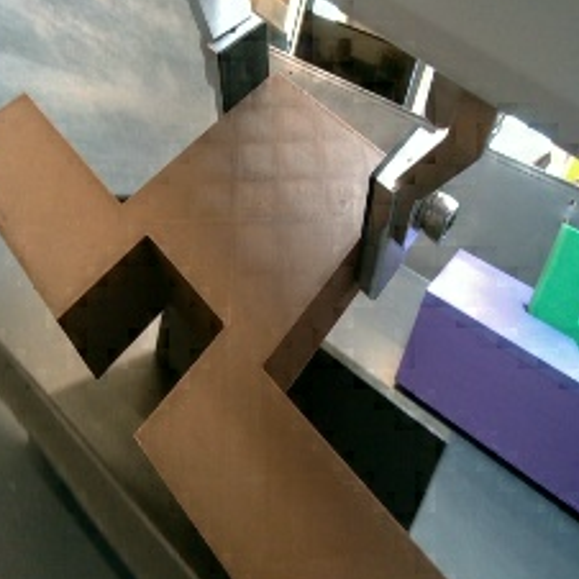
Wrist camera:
The distance from the camera to the spot at x=308, y=539 is 8.8 centimetres.
Looking through the camera, the spot at x=80, y=73 is about 31.7 centimetres away.
Subtracting the depth of the spot at x=285, y=541 from that of the spot at x=39, y=203 gives 3.9 centimetres.
Relative to the camera, the spot at x=518, y=318 sits at a depth of 27.6 centimetres.
The actual distance between the spot at x=239, y=365 and the spot at x=518, y=318 is close to 24.2 centimetres.
